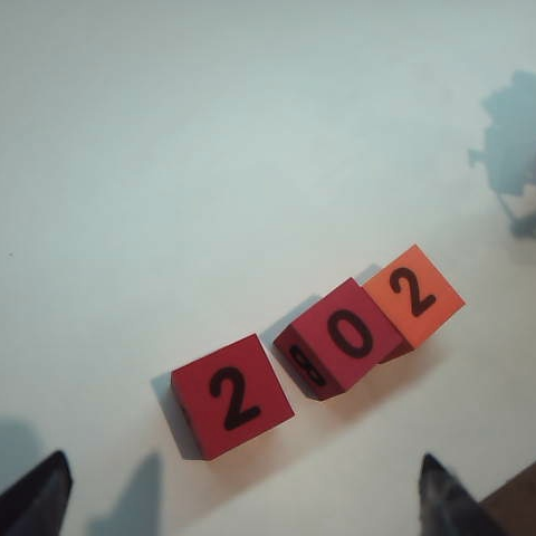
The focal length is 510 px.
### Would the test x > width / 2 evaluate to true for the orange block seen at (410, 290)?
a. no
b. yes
b.

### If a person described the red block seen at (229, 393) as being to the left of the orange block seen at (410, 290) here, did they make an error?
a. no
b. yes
a.

